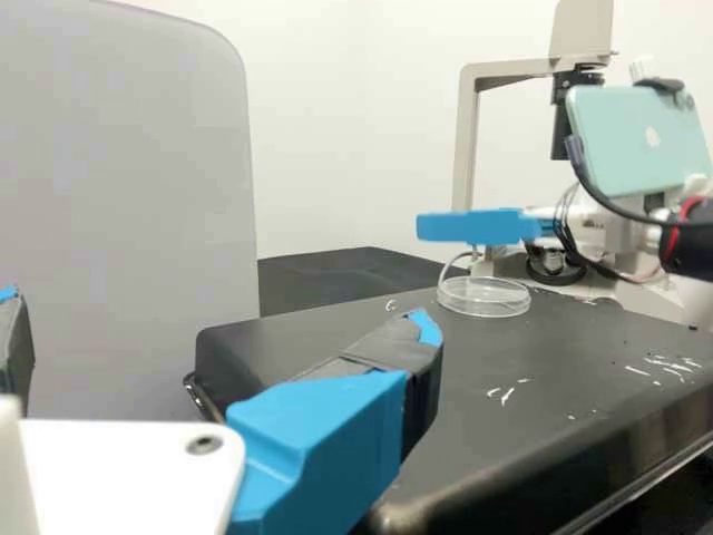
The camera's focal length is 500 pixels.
Query: Does the point at [330, 290] appear deeper in the image than the point at [152, 227]?
Result: yes
Query: How far does the point at [111, 201] sit from the point at [330, 290]? A rough figure will do.
Result: About 720 mm apart.
Query: Distance of the point at [76, 275] from the lens? A rough figure will do.
Result: It's 357 mm away.
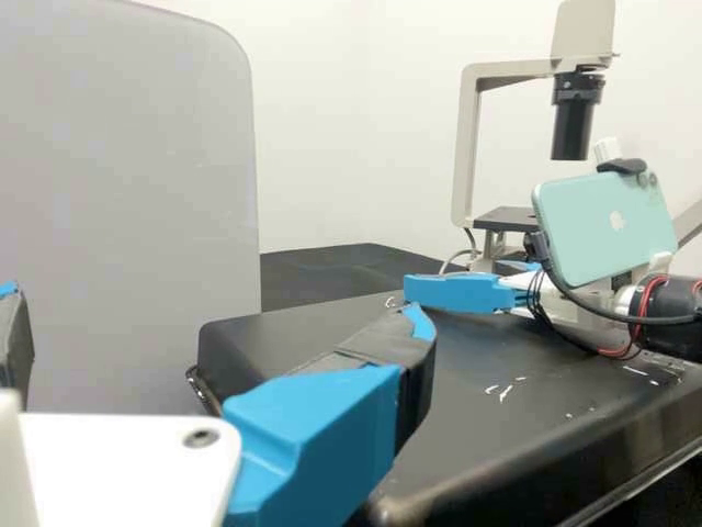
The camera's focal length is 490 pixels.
Query: Does the point at [308, 332] appear deeper in the image than the point at [231, 278]?
Result: no
Query: How far does the point at [231, 278] sit from the point at [308, 332]? A rough figure will do.
Result: About 103 mm apart.
Query: Distance of the point at [679, 194] from the lens? A rough figure will do.
Result: It's 904 mm away.
